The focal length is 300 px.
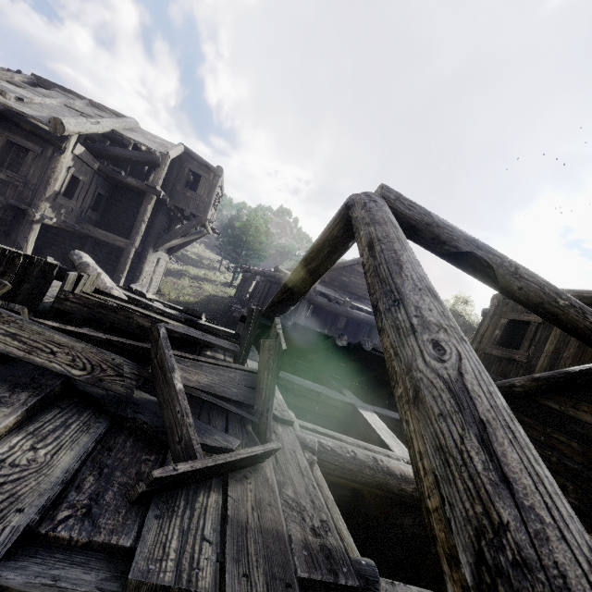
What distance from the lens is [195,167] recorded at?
16.0m

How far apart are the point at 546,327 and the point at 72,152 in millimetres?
16582

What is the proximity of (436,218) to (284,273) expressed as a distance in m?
18.7

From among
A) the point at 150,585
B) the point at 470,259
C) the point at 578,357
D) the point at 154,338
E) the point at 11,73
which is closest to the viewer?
the point at 150,585

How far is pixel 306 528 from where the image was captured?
5.90ft

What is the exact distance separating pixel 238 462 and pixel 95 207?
1656 cm

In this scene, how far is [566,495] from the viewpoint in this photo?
4.37 metres

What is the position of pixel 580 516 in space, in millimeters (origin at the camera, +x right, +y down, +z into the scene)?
(3975, 3083, 4137)

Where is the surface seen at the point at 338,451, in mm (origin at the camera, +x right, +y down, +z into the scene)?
(489, 1810, 3438)

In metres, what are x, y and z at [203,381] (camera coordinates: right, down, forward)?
(-0.85, 0.78, 2.71)

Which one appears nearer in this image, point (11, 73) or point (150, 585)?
point (150, 585)

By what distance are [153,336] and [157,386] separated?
15.5 inches

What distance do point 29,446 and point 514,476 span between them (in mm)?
2132

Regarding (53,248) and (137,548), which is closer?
(137,548)

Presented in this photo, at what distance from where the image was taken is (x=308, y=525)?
1828mm

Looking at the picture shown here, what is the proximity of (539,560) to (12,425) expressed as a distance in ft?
7.51

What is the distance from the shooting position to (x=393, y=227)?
2682 mm

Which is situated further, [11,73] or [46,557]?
[11,73]

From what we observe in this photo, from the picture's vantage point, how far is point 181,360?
9.58ft

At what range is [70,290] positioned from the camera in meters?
3.40

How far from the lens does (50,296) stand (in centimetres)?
404

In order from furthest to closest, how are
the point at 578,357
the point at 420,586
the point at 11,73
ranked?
1. the point at 11,73
2. the point at 578,357
3. the point at 420,586

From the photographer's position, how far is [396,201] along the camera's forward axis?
3705 millimetres
